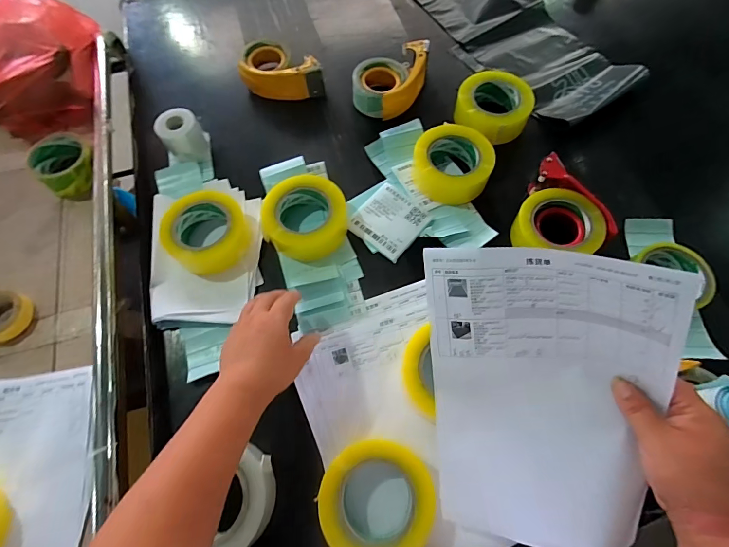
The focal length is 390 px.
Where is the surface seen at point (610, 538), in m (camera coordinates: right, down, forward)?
(0.248, 0.267, 0.390)

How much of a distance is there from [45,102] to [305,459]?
2.531 ft

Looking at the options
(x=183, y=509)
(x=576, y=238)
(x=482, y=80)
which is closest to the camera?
(x=183, y=509)

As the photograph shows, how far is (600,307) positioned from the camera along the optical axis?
336 millimetres

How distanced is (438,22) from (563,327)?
2.542 ft

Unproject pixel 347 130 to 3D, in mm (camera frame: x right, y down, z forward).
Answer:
(-32, -271, 735)

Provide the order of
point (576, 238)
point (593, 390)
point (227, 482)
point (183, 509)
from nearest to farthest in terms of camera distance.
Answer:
point (183, 509) → point (227, 482) → point (593, 390) → point (576, 238)

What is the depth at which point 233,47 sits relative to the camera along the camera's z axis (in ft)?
2.809

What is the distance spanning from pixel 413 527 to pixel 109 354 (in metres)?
0.425

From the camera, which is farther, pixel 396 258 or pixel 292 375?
pixel 396 258

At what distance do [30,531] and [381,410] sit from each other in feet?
1.395

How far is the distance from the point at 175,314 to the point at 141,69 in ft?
1.932

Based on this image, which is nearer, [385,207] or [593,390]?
[593,390]

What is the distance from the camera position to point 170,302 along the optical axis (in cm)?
58.8

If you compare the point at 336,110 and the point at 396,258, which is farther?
the point at 336,110

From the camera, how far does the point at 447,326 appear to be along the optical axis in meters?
0.408

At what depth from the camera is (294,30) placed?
2.806 feet

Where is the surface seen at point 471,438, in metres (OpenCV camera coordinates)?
(0.138, 0.212, 0.500)

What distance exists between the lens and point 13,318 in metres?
0.546

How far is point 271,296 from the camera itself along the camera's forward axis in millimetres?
468

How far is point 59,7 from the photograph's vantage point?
65.3 cm

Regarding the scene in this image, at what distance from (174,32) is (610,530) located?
3.734 feet

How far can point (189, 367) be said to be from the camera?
558mm
